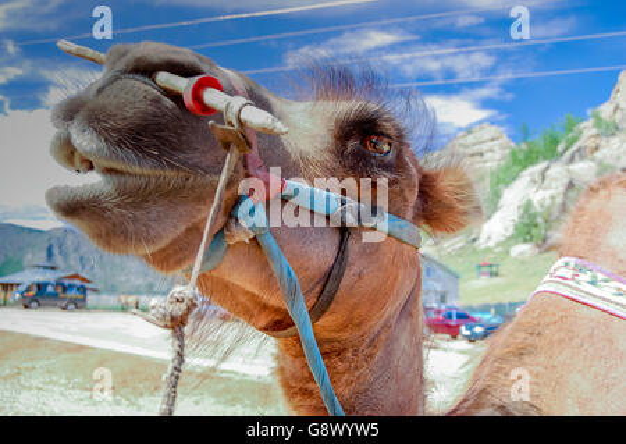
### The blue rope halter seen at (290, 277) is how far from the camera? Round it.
The blue rope halter seen at (290, 277) has a depth from the camera of 39 inches.

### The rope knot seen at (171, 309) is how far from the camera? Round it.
The rope knot seen at (171, 309) has a depth from the camera of 36 inches.

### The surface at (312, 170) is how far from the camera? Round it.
The surface at (312, 170) has a depth from the camera of 43 inches.

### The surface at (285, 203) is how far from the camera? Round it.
The surface at (285, 203) has a depth from the camera of 40 inches.

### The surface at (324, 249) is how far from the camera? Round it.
The surface at (324, 249) has a depth from the camera of 42 inches.

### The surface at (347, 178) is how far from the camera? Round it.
The surface at (347, 178) has a depth from the camera of 44 inches.

